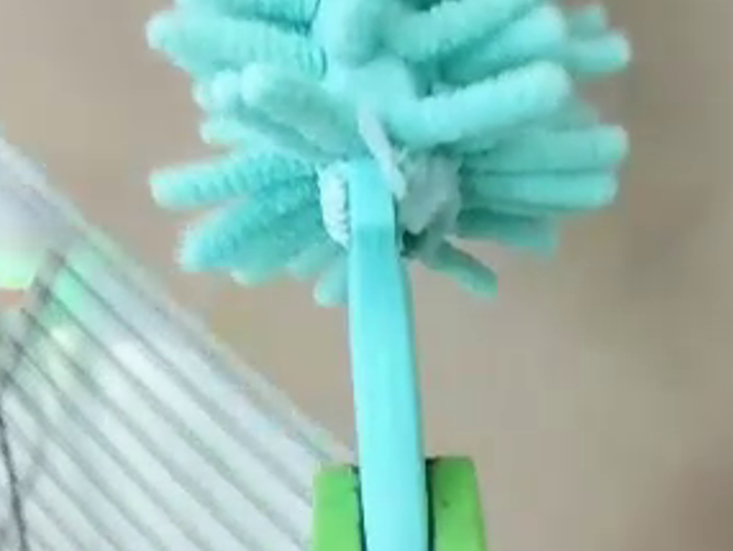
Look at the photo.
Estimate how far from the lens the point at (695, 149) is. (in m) roughly 0.372 m
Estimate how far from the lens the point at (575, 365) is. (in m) roughly 0.394 m
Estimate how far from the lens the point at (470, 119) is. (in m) roughly 0.150 m
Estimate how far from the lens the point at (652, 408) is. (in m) roughly 0.377 m
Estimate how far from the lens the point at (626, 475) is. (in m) roughly 0.381 m
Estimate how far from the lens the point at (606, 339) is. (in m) roughly 0.388 m
